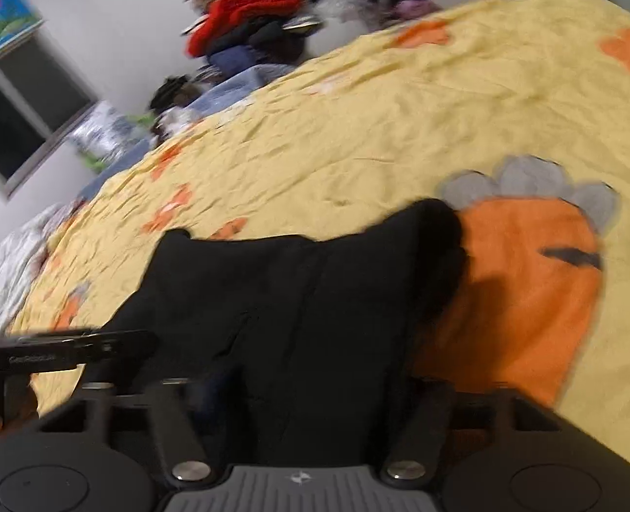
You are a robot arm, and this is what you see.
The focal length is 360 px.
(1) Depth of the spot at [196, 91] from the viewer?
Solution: 269.9 cm.
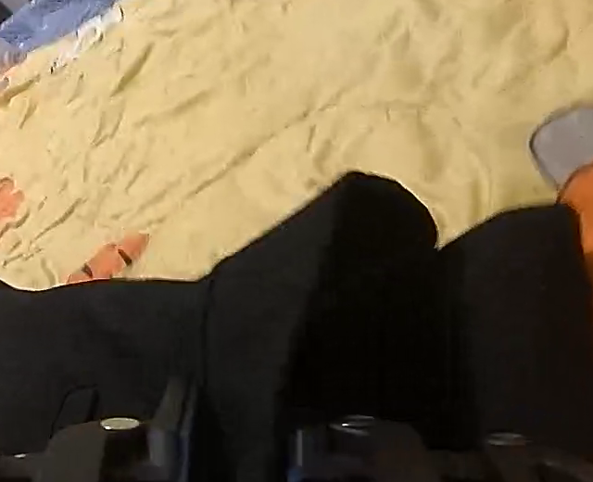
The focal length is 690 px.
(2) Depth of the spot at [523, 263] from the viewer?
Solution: 14.9 cm.
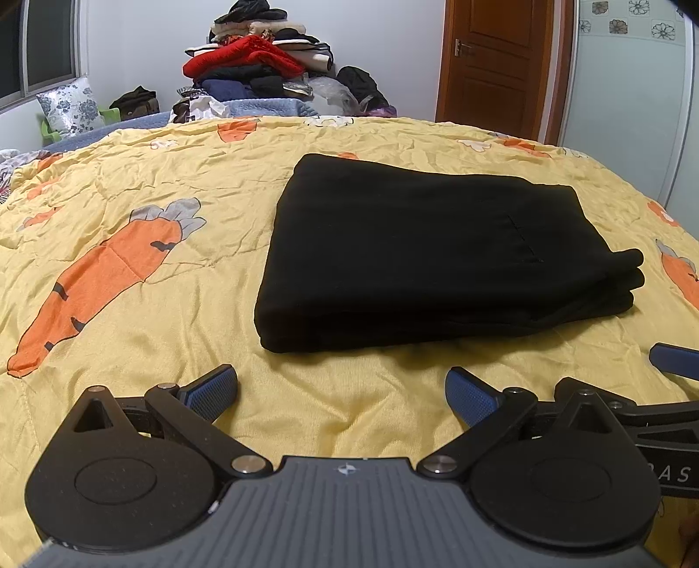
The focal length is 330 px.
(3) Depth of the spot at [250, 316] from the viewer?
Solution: 17.6 cm.
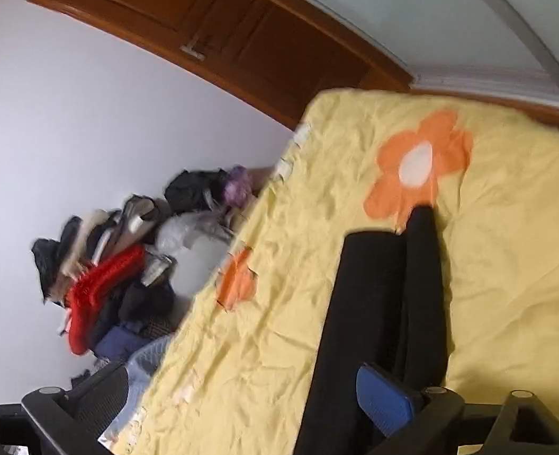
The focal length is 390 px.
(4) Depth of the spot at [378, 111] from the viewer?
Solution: 34.5 cm.
